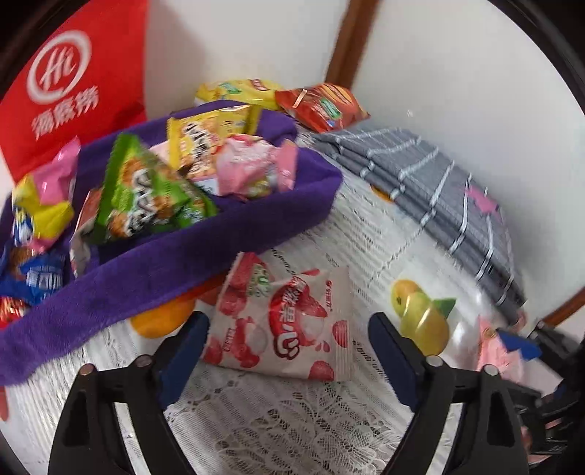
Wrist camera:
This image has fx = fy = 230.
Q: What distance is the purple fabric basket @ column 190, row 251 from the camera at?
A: 112 millimeters.
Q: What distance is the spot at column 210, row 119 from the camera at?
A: 156 millimeters.
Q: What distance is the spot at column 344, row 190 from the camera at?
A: 220 millimeters.
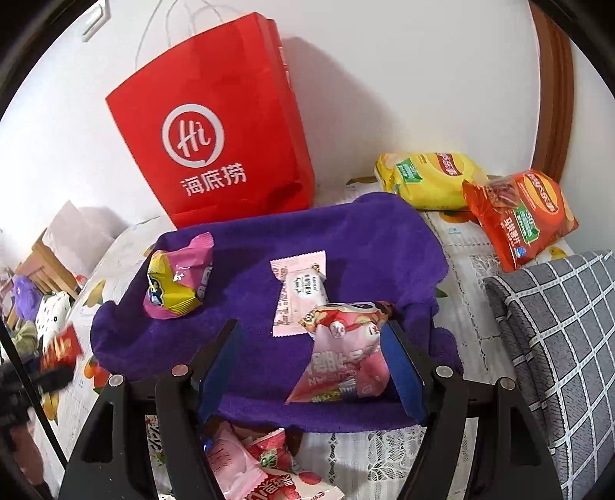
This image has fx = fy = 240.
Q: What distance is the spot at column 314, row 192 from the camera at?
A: 369 millimeters.
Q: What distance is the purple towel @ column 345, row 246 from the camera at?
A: 252 millimeters.
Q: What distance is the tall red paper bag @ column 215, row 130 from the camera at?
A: 219 millimeters.
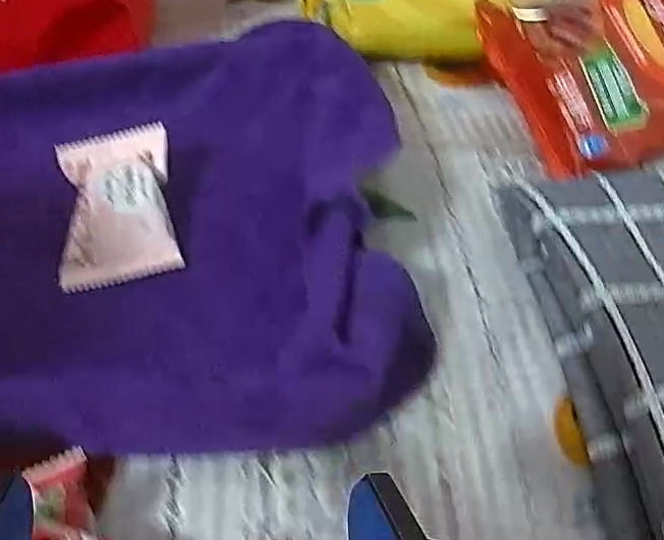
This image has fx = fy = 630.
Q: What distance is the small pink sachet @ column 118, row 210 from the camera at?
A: 261 millimeters.
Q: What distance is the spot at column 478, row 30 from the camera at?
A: 348 millimeters.
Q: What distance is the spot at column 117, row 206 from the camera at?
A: 261 millimeters.
